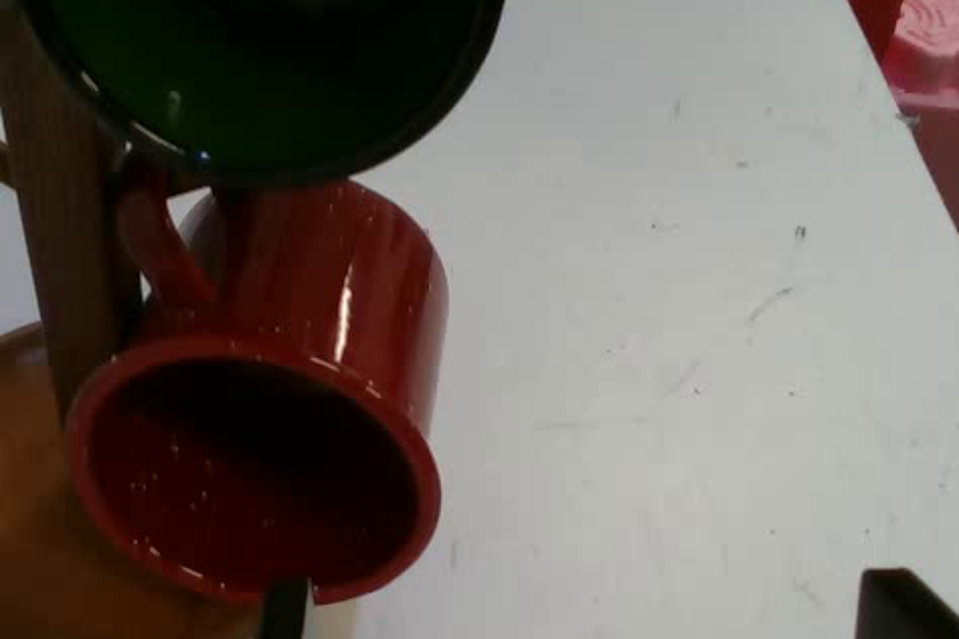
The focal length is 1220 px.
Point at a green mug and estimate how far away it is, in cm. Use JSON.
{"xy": [268, 49], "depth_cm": 28.4}
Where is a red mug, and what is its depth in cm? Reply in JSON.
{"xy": [249, 453], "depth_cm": 38.2}
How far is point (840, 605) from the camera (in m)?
0.404
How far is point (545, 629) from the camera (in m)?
0.392
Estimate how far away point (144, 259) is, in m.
0.300
